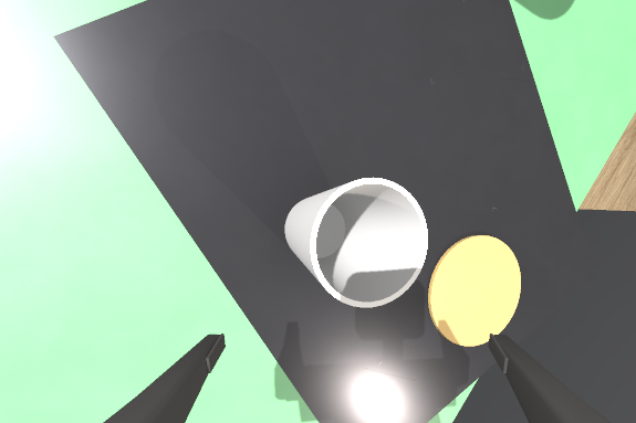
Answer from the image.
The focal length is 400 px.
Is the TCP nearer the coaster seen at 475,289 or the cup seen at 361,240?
The cup.
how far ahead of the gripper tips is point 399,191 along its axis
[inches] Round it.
3 in.
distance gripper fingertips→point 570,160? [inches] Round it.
13 in.
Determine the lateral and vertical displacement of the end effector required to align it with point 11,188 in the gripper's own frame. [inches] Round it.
7 in to the left, 2 in up.
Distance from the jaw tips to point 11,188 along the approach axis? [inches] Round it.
3 in.
